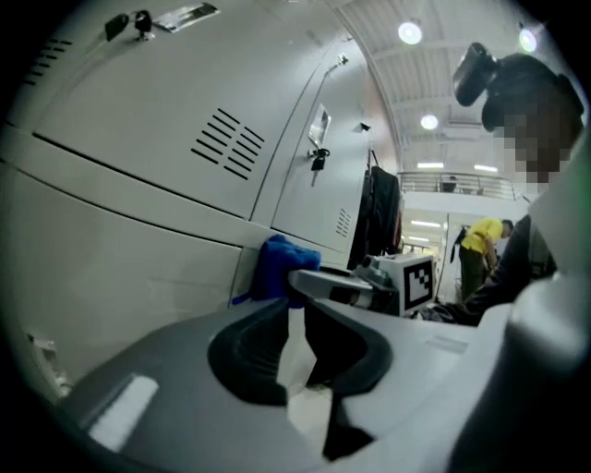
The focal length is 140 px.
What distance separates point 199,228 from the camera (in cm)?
12.0

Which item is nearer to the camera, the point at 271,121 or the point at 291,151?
the point at 271,121

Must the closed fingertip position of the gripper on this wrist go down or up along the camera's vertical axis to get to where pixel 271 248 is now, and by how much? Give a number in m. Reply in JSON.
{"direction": "up", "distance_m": 0.036}

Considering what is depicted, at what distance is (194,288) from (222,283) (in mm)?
30

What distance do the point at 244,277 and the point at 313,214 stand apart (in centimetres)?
15.2

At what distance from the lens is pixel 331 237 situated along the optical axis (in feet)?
0.98

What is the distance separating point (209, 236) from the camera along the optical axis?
5.01 inches

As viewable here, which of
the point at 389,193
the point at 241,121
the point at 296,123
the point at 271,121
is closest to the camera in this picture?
the point at 241,121

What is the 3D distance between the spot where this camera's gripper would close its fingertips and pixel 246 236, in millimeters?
96

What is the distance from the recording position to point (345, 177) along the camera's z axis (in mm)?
322

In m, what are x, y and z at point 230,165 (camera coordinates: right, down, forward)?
(-0.071, -0.074, 0.133)

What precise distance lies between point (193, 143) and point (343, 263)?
15.42 inches

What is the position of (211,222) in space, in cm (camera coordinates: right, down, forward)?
(-8.6, -1.2, 12.8)

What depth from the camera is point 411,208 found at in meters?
3.58

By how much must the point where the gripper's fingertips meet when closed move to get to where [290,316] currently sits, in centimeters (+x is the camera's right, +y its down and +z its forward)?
(-1.9, 9.6, 12.1)

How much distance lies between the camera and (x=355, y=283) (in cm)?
14.7

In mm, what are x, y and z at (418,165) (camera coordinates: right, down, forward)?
(3694, -2071, 3158)

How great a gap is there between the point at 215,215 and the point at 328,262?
24.4cm

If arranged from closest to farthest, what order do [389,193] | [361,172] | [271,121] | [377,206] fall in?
[271,121]
[361,172]
[377,206]
[389,193]

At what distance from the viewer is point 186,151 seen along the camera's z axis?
9.9 centimetres

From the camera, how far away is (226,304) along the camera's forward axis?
0.477 feet

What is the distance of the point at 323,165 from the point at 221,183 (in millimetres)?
138

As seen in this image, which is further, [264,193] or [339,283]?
[264,193]

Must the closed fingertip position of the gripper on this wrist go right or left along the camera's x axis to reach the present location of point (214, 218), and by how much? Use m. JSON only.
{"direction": "left", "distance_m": 0.091}

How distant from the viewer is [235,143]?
132mm

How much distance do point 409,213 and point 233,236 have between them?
5.25 metres
